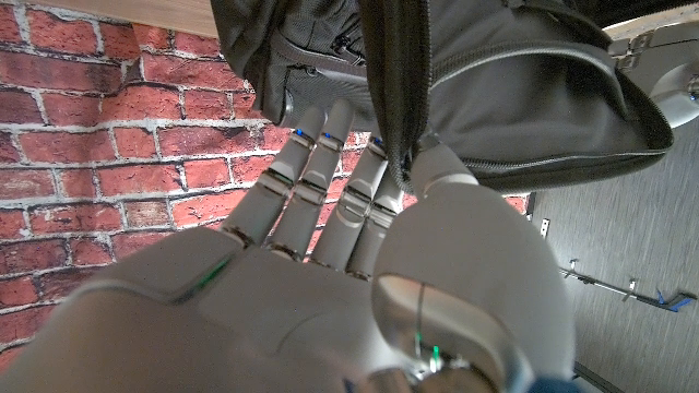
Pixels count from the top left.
### Tell me the distance between the camera and the spot at pixel (132,204). Answer in a sentence.
As far as I can tell, the spot at pixel (132,204) is 0.530 m from the camera.

### Which is the more distant of the spot at pixel (289,48) and the spot at pixel (128,22)? Answer in a sentence.
Of the spot at pixel (289,48) and the spot at pixel (128,22), the camera is farther from the spot at pixel (128,22).

### Is the spot at pixel (101,72) less than 1 m away from where the picture was taken?
yes

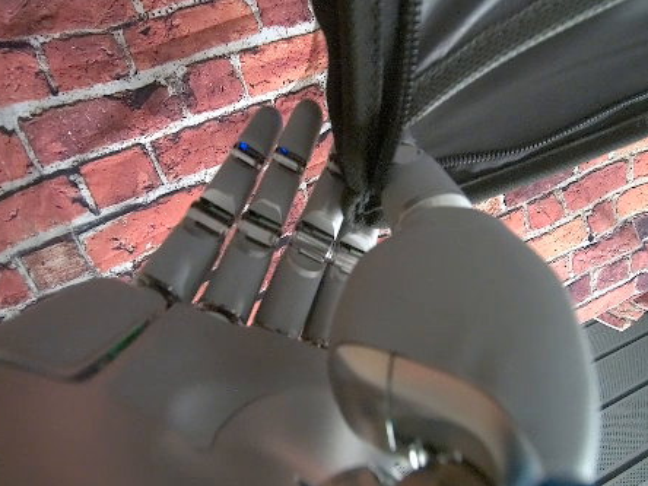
### Tell me the distance between the camera and the spot at pixel (645,461). Answer in a sentence.
As far as I can tell, the spot at pixel (645,461) is 1.185 m from the camera.

### Which is the more distant of the spot at pixel (590,177) and the spot at pixel (3,151)? Answer in a sentence.
Of the spot at pixel (590,177) and the spot at pixel (3,151), the camera is farther from the spot at pixel (590,177).

### Is the spot at pixel (56,69) less than 0.7 m away from where the picture was taken?
yes

